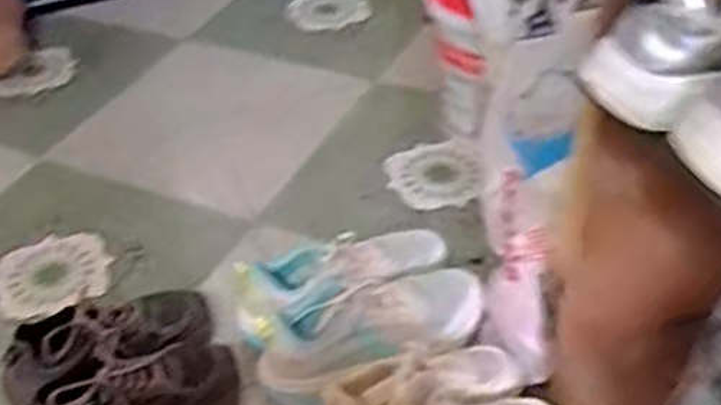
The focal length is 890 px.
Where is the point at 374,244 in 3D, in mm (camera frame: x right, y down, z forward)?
(18, 56, 1191)

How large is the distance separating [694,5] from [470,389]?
53.2 centimetres

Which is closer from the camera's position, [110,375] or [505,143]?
[110,375]

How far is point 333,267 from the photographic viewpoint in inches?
44.01

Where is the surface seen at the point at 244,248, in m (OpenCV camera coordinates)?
(-0.167, 0.066, 1.277)

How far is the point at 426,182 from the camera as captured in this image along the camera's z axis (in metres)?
1.413

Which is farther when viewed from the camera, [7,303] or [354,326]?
[7,303]

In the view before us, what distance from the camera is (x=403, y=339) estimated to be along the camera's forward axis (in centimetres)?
108.2

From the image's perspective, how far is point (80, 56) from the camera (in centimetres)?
178.9

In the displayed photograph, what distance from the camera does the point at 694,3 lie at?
0.620 metres

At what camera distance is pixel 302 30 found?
188.8 centimetres

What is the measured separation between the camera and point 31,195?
4.573 ft

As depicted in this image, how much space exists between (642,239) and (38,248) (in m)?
0.911

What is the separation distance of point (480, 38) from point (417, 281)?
13.18 inches

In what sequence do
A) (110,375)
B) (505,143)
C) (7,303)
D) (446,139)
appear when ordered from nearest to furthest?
1. (110,375)
2. (505,143)
3. (7,303)
4. (446,139)

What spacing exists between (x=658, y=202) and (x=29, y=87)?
1.373 m

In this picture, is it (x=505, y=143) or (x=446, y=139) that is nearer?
(x=505, y=143)

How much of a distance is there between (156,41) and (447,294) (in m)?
1.047

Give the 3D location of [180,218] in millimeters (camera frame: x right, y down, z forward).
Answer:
(-288, 25, 1425)

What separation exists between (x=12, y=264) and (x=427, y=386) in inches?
27.91

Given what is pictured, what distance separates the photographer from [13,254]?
4.379 feet

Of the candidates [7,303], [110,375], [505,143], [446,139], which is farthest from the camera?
[446,139]

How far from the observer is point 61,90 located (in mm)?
1744
